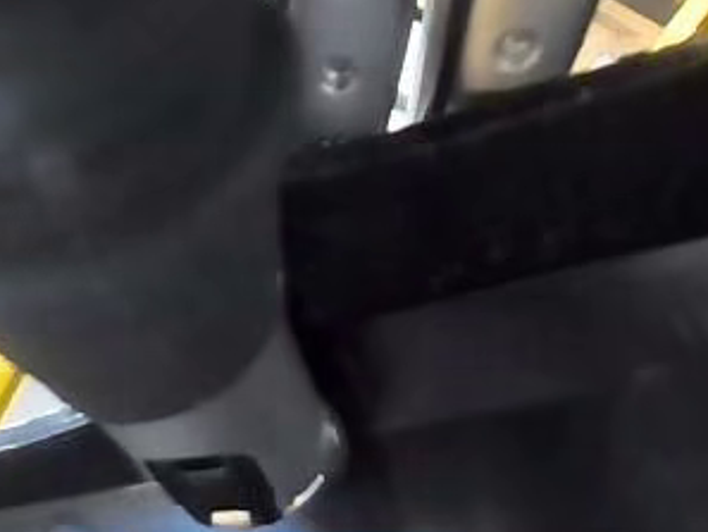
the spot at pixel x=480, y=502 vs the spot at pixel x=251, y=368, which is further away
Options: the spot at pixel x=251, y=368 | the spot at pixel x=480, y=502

the spot at pixel x=480, y=502

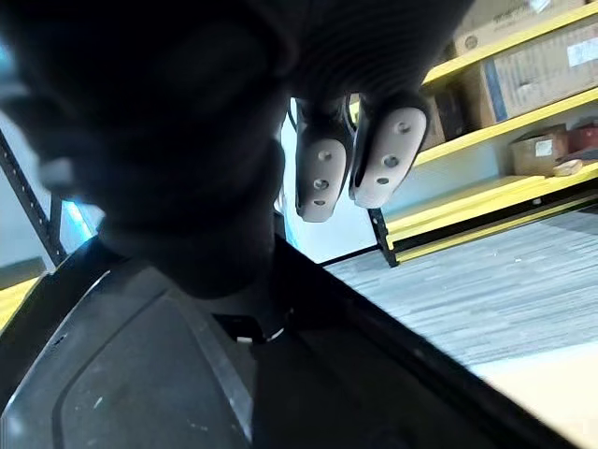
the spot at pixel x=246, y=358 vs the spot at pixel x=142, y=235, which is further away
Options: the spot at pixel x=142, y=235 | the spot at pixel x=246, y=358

the spot at pixel x=246, y=358

